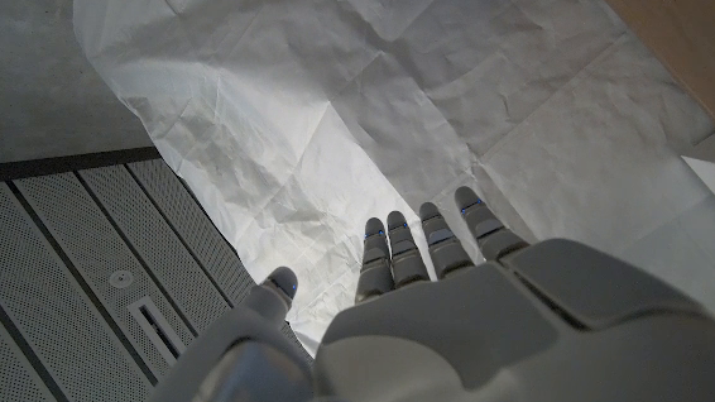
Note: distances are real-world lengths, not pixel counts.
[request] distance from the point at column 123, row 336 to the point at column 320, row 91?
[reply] 45.0 inches.
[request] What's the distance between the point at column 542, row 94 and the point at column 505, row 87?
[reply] 2.1 inches.
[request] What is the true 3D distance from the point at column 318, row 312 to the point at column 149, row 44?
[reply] 29.9 inches.
